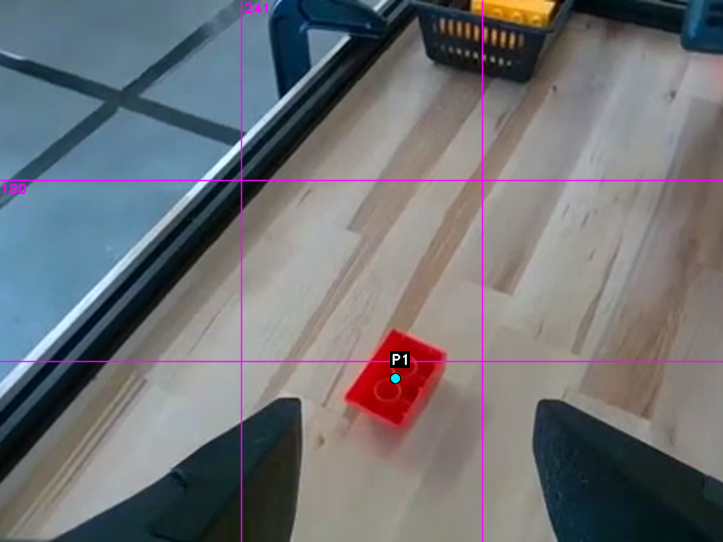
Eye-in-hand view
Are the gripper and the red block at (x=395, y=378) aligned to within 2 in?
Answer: No.
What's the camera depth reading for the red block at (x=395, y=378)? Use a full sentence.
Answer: The camera's distance to the red block at (x=395, y=378) comes out to 11.5 in.
